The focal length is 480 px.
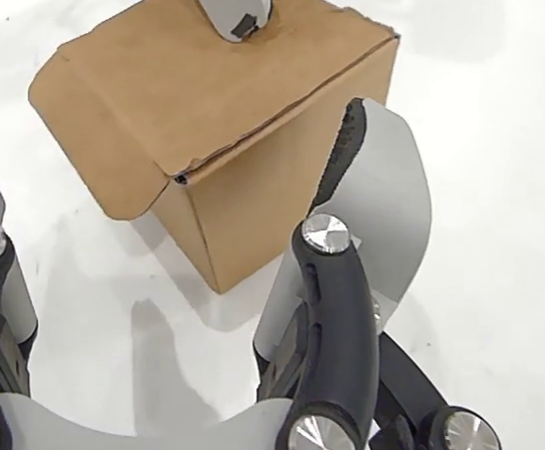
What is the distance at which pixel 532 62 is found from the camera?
235mm

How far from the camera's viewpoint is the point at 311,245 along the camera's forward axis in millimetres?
91

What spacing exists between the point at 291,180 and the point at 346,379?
3.43 inches

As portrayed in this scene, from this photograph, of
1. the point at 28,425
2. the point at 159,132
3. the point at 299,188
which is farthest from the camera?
the point at 299,188

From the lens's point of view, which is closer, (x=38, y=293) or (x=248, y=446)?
(x=248, y=446)

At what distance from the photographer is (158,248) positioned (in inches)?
8.04

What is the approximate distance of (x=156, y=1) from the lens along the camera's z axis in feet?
0.50

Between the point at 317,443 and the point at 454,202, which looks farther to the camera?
the point at 454,202

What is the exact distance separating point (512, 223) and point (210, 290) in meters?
0.12

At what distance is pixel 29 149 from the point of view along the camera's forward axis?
0.23 meters

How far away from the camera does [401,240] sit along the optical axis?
95 millimetres

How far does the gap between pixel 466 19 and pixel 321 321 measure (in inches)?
8.91

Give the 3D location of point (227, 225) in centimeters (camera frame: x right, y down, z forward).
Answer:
(-1.6, 0.2, 15.0)

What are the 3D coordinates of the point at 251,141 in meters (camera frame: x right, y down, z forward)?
(-0.008, -0.020, 0.128)

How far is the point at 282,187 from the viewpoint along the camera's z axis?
15.5cm

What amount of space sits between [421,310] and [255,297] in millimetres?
59

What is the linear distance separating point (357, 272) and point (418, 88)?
168 mm

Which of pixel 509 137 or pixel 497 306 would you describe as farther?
pixel 509 137

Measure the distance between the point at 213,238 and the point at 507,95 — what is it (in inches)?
6.22

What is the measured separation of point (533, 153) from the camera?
21.4 centimetres

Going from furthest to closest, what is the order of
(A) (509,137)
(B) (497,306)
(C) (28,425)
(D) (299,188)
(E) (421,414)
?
1. (A) (509,137)
2. (B) (497,306)
3. (D) (299,188)
4. (E) (421,414)
5. (C) (28,425)

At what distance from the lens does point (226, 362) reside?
0.18m

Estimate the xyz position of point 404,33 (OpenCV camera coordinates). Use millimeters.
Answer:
(66, -95, 250)
